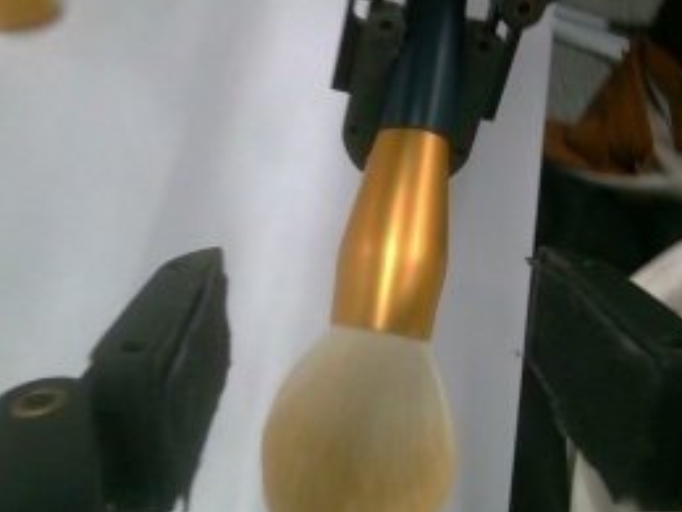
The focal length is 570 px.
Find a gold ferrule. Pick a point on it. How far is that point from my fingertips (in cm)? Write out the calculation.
Where the fingertips would meet: at (374, 289), depth ≈ 11.4 cm
Gold ferrule: at (392, 258), depth ≈ 12.1 cm
Ahead = object depth − fingertip depth = 12.1 − 11.4 = 0.7 cm
Right of the fingertips ≈ 0.4 cm
Down from the fingertips ≈ -0.6 cm
Total distance = √(ahead² + right² + down²) = √(0.7² + 0.4² + (-0.6)²) = 1.0 cm
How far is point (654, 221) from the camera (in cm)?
35.8
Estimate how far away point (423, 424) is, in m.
0.11
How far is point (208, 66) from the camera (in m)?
0.25
